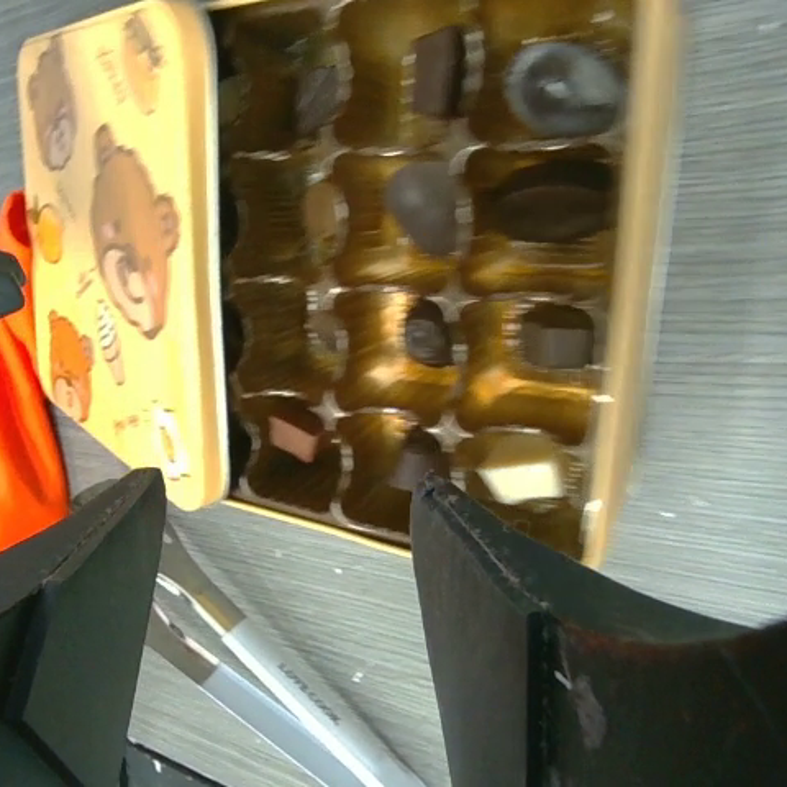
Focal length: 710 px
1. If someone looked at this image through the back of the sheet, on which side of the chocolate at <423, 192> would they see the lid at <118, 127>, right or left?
Right
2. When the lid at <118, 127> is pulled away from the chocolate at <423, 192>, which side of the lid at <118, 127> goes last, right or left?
Right
